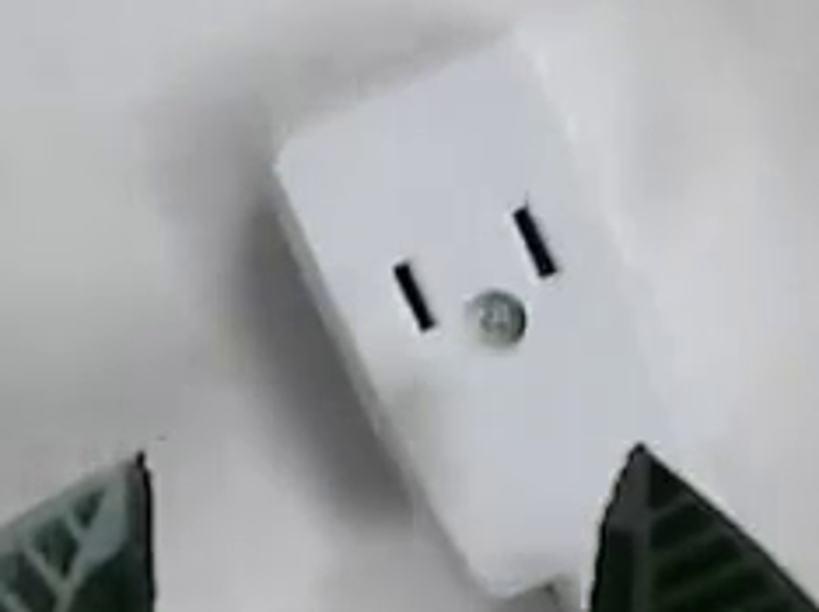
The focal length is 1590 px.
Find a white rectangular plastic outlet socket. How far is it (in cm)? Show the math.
Pixel: (460, 253)
Opposite edges: (366, 397), (625, 284)
Size in the image = sqrt((625 - 366)^2 + (397 - 284)^2) = 283 px
True size: about 2.6 cm
Depth = focal length * true size / size in the image = 1590 * 2.6 / 283 = 14.6 cm
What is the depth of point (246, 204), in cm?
14.7
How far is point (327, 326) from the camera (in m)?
0.150
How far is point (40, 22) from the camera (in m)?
0.144
